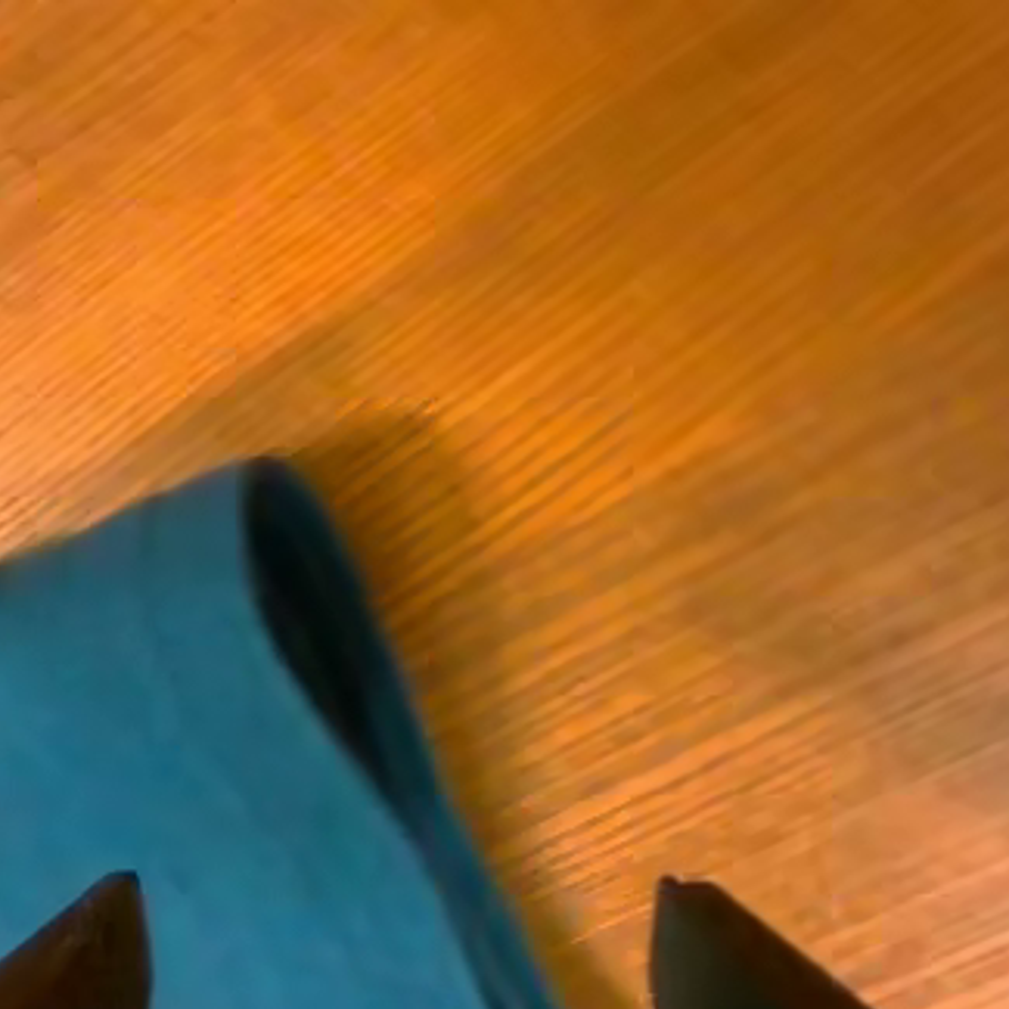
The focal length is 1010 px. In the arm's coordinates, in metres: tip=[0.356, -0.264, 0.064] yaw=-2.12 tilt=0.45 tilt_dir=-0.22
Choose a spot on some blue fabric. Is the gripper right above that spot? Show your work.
Blue fabric: pixel (113, 703)
Going straight down, the gripper lands at: (493, 764)
Error right in the image ≈ -0.060 m
Error up in the image ≈ 0.010 m
Image right, in the arm's axes = (cos(yaw), sin(yaw)) = (cos(-2.12), sin(-2.12)) = (-0.522, -0.853)
Image up, in the arm's axes = (-sin(yaw), cos(yaw)) = (0.853, -0.522)
Move = error right * image right + error up * image up = -0.060 * (-0.522, -0.853) + 0.010 * (0.853, -0.522) = (0.040, 0.046) m
New position = tip + move = (0.356, -0.264) + (0.040, 0.046) = (0.396, -0.218) m
Length of the move = sqrt(0.040^2 + 0.046^2) = 0.061 m
Lined up (within 0.02 m)? 0.061 >= 0.02, so no
